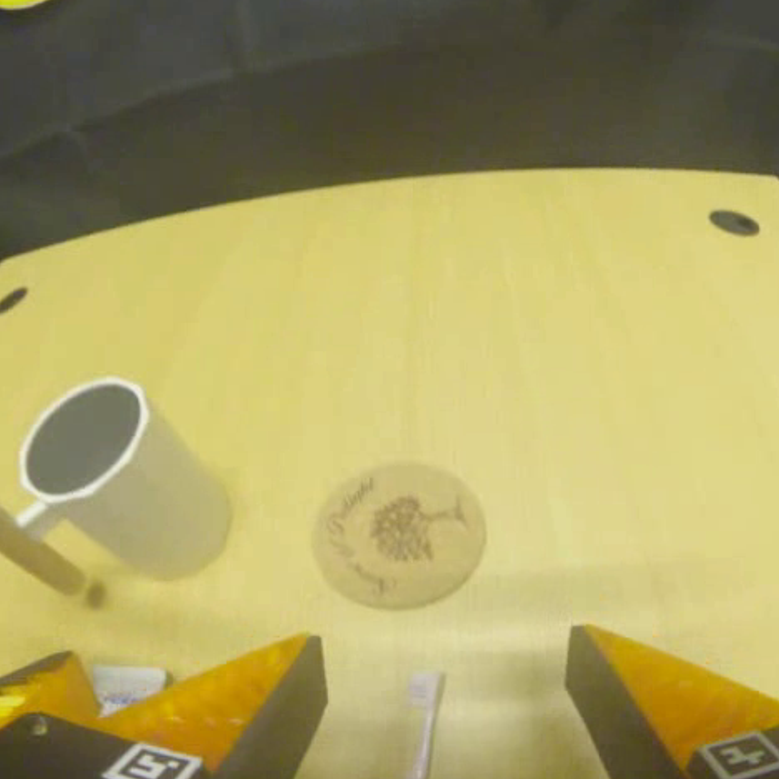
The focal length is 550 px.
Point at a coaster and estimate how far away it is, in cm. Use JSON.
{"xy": [398, 528], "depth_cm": 28.4}
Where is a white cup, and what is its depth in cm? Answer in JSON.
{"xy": [117, 481], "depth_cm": 19.7}
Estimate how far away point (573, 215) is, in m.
0.488
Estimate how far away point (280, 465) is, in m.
0.324
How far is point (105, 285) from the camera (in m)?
0.542
